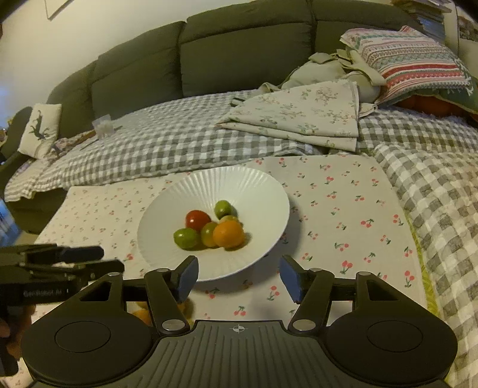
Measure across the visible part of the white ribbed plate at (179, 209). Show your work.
True size ≈ 20.5 cm
Edges: (144, 259), (282, 187)
Size in pixels = √((282 − 144)² + (259 − 187)²) = 156 px
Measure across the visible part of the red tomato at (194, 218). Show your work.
True size ≈ 2.9 cm
Edges: (188, 212), (203, 227)
Size in pixels = √((203 − 188)² + (227 − 212)²) = 21 px
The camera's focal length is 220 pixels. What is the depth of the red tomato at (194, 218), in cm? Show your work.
Depth = focal length × true size / size in pixels = 220 × 2.9 / 21 = 30.4 cm
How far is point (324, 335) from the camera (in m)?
0.05
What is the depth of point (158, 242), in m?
0.29
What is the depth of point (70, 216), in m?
0.45
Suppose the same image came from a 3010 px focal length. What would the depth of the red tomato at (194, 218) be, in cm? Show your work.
Depth = focal length × true size / size in pixels = 3010 × 2.9 / 21 = 415.7 cm
